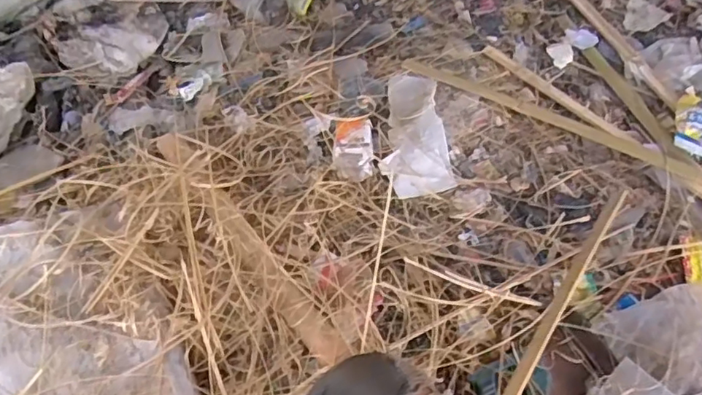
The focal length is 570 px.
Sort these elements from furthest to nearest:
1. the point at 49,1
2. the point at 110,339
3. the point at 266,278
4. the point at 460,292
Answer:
the point at 49,1 > the point at 460,292 > the point at 266,278 > the point at 110,339

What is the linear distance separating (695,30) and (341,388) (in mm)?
1096

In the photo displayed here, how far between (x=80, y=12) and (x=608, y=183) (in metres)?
0.971

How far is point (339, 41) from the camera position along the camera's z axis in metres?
1.121

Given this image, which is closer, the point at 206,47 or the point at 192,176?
the point at 192,176

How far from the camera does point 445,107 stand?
1.010 meters

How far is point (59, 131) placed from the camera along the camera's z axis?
0.934 meters

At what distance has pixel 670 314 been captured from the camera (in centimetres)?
76.2

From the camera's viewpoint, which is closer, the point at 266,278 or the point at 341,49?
the point at 266,278

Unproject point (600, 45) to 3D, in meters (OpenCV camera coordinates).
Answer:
(0.497, -0.302, 1.123)

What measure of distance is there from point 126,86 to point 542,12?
841 mm

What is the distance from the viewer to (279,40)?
110.7cm

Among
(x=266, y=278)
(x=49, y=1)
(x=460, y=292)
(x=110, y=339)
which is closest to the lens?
(x=110, y=339)

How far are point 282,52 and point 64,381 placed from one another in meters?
0.696

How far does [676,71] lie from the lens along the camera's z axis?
107.6 cm

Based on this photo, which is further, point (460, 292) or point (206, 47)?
point (206, 47)

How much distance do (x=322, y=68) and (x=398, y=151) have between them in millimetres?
254

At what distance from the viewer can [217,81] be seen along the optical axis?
3.370 ft

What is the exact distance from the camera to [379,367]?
1.691 feet

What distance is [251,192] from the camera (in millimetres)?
861

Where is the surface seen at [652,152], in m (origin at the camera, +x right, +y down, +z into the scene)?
(0.509, -0.076, 0.956)

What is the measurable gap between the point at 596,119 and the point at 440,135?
0.299 m

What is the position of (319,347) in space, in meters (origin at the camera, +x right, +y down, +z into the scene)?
(-0.039, 0.186, 0.702)
